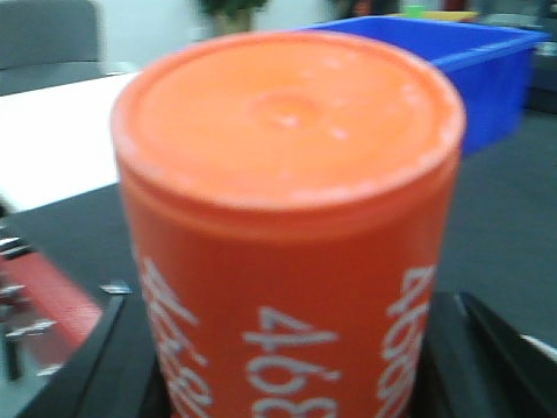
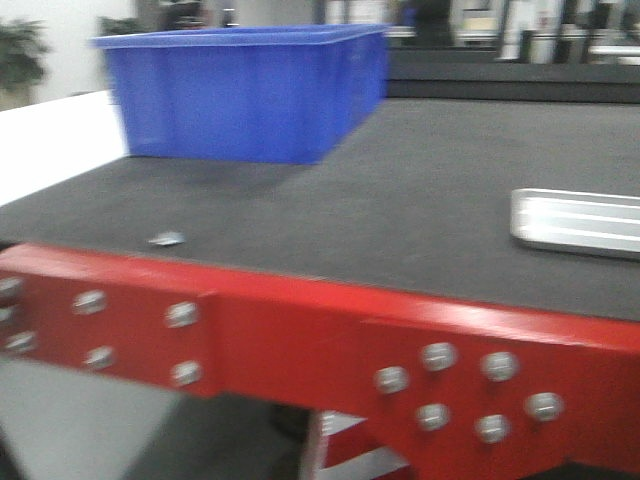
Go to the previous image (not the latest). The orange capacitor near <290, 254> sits seven centimetres from the camera.
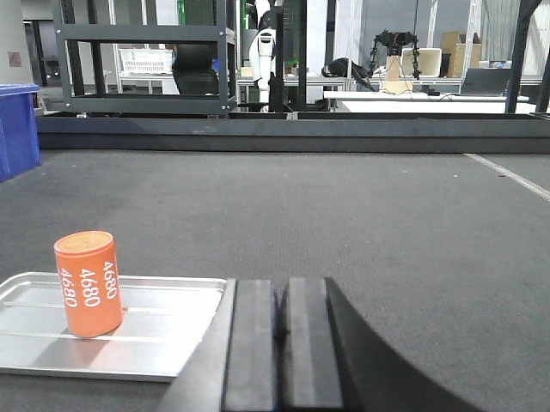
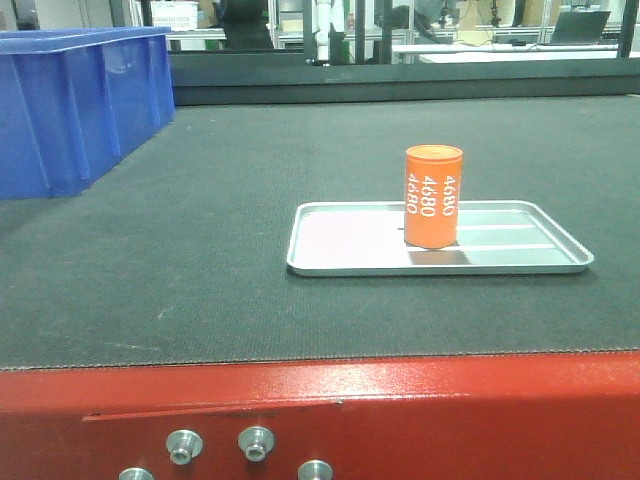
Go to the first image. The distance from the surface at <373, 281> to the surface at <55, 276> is fifty-nine centimetres.
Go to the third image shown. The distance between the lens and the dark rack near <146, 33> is one hundred sixty-one centimetres.
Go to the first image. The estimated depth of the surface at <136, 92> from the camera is nine centimetres.
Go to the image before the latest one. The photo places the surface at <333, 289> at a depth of ten centimetres.
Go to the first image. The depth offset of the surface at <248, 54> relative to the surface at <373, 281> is two centimetres.
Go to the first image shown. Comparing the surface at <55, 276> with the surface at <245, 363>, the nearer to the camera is the surface at <245, 363>.
